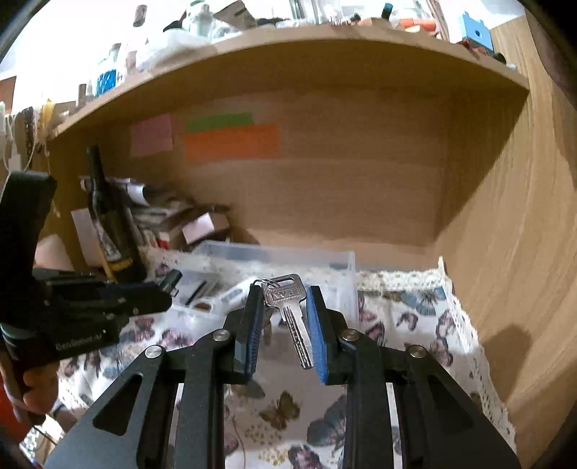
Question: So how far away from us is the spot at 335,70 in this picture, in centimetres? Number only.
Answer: 21

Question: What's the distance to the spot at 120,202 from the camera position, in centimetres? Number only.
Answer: 33

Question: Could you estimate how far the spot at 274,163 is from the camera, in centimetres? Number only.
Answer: 39

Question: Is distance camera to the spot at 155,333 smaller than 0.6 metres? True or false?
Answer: true

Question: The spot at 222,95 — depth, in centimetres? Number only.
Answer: 33

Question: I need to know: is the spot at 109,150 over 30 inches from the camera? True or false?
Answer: false

